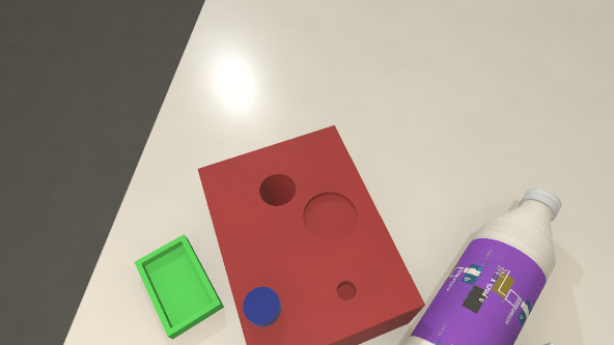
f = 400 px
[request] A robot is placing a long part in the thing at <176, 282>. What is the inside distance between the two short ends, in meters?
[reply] About 0.06 meters.
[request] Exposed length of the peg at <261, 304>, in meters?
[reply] About 0.01 meters.
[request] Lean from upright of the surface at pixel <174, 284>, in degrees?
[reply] About 90°.
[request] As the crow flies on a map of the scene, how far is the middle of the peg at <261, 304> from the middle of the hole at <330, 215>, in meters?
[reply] About 0.08 meters.
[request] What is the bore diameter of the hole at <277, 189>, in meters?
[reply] About 0.03 meters.
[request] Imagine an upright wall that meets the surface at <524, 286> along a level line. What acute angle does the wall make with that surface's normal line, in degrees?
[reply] About 27°.
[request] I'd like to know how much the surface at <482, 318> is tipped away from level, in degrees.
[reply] About 1°.
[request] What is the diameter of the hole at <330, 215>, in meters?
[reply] About 0.04 meters.
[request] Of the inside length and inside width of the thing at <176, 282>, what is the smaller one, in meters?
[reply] About 0.04 meters.
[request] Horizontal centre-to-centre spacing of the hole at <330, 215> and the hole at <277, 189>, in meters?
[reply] About 0.05 meters.
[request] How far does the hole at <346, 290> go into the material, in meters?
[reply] About 0.01 meters.
